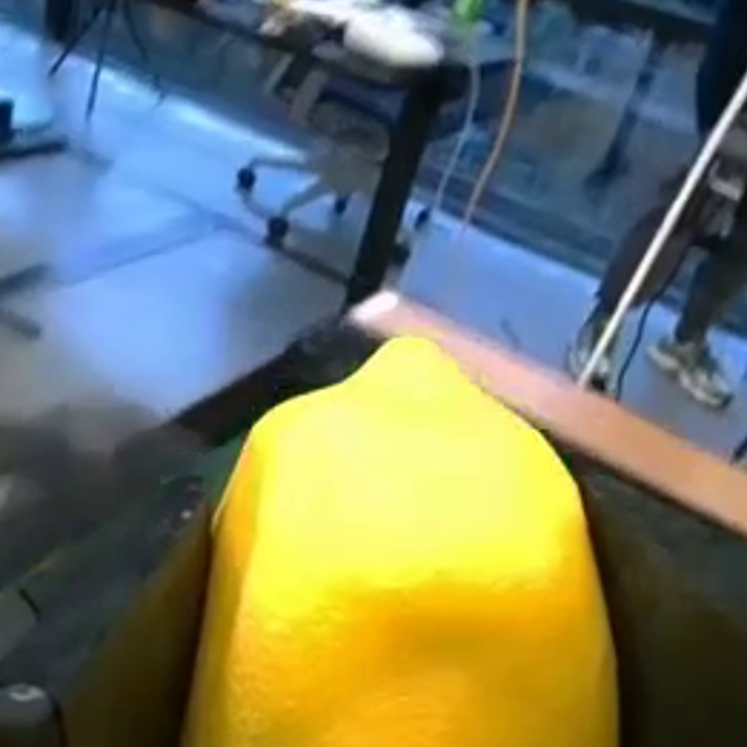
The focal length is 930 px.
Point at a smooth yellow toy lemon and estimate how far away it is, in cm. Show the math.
Pixel: (390, 602)
Endpoints: (204, 601), (602, 601)
Size in pixels = 602 - 204 = 398 px
True size ≈ 3.8 cm
Distance from the camera = focal length * true size / size in pixels = 930 * 3.8 / 398 = 8.9 cm
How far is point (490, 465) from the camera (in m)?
0.095
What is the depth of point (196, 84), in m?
3.609
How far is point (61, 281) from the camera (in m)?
2.309
